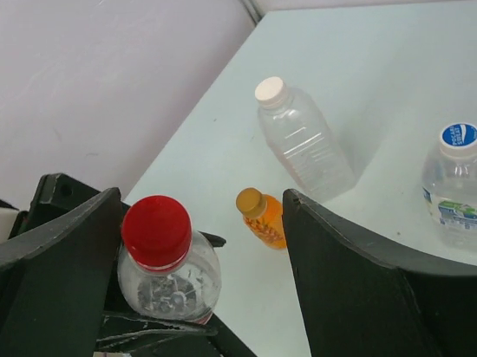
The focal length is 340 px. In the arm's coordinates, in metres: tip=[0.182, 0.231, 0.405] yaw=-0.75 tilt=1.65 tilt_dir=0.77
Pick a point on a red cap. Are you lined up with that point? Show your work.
Red cap: at (156, 230)
Where the gripper would land if lowered vertically: below the picture
Error right in the picture ≈ -0.024 m
Error up in the picture ≈ -0.008 m, ignoring height (the point only appears above the landing spot because of the viewpoint)
Picture right, in the arm's axes = (cos(yaw), sin(yaw)) = (cos(-0.75), sin(-0.75)) = (0.732, -0.682)
Picture up, in the arm's axes = (-sin(yaw), cos(yaw)) = (0.682, 0.732)
Move = error right × picture right + error up × picture up = -0.024 × (0.732, -0.682) + (-0.008) × (0.682, 0.732) = (-0.023, 0.011) m
Goal = tip + move = (0.182, 0.231) + (-0.023, 0.011) = (0.159, 0.242) m
Distance to move = √((-0.023)² + 0.011²) = 0.025 m
Lined up (within 0.02 m)? 0.025 ≥ 0.02, so no
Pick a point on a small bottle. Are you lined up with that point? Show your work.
Small bottle: at (448, 199)
Where the gripper would land if lowered vertically: below the picture
Error right in the picture ≈ 0.118 m
Error up in the picture ≈ 0.104 m
Picture right, in the arm's axes = (cos(yaw), sin(yaw)) = (cos(-0.75), sin(-0.75)) = (0.732, -0.682)
Picture up, in the arm's axes = (-sin(yaw), cos(yaw)) = (0.682, 0.732)
Move = error right × picture right + error up × picture up = 0.118 × (0.732, -0.682) + 0.104 × (0.682, 0.732) = (0.157, -0.004) m
Goal = tip + move = (0.182, 0.231) + (0.157, -0.004) = (0.339, 0.227) m
Distance to move = √(0.157² + (-0.004)²) = 0.157 m
Lined up (within 0.02 m)? 0.157 ≥ 0.02, so no
